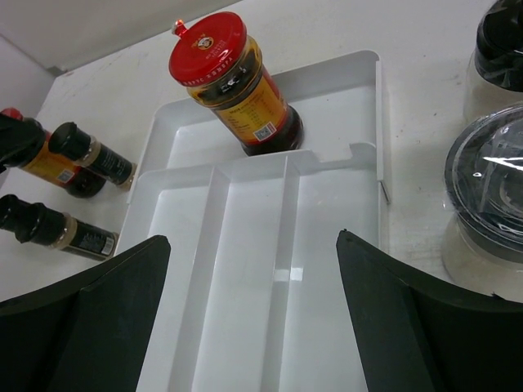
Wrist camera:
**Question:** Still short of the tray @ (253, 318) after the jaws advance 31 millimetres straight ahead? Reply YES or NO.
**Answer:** NO.

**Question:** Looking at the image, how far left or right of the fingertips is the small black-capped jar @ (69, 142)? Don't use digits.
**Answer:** Left two hundred five millimetres.

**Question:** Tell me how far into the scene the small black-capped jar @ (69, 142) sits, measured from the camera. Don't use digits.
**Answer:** Three hundred forty-nine millimetres.

